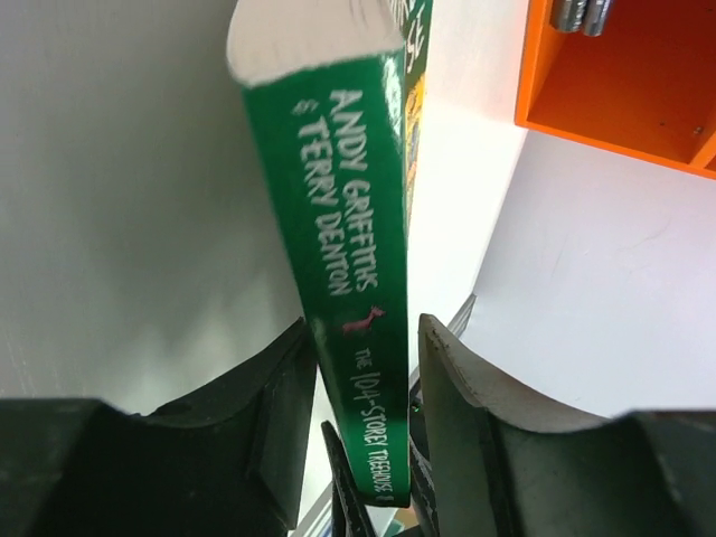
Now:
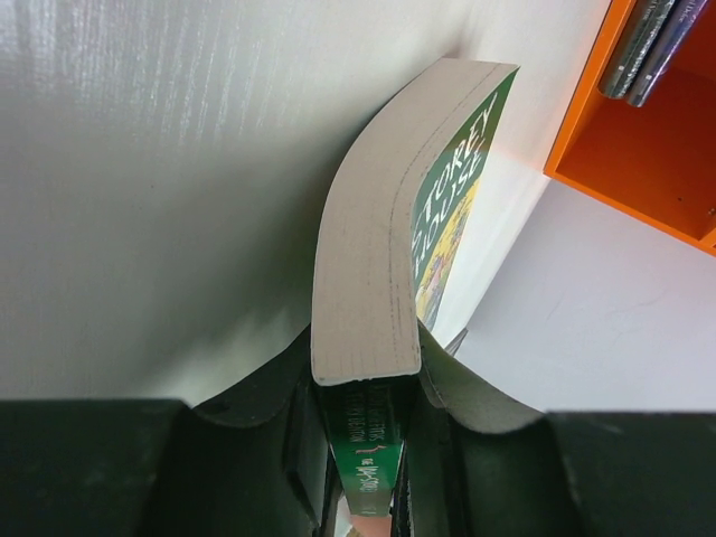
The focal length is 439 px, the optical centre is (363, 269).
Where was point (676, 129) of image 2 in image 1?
[647, 51]
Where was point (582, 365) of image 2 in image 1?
[596, 313]
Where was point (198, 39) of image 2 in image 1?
out of view
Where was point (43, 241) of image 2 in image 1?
out of view
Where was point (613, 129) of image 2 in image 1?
[580, 64]
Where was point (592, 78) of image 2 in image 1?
[540, 14]
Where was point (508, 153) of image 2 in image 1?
[457, 114]
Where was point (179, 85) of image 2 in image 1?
out of view
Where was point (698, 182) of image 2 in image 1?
[679, 103]
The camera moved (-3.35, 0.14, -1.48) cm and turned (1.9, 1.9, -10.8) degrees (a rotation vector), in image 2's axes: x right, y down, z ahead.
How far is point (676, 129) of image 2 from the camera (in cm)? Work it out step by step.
In image 1: (647, 51)
Lens distortion: small
Corrected for the turn = (647, 51) rotated by (-1.9, -1.9, 10.8) degrees = (656, 127)
Shift in x = 656 - 676 = -20 px
Pixels from centre = 656 - 363 = 293 px
Depth = (focal length · move right - pixels from centre · move ahead) / shift = (439 · (-3.35) - 293 · (-1.48)) / (-20) = (-1470.65 - (-433.64)) / (-20) = -1037.01 / (-20) = 51.9 cm
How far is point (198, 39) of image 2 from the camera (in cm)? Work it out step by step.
In image 1: out of view, so can't triangulate
Depth ≈ 7.4 cm
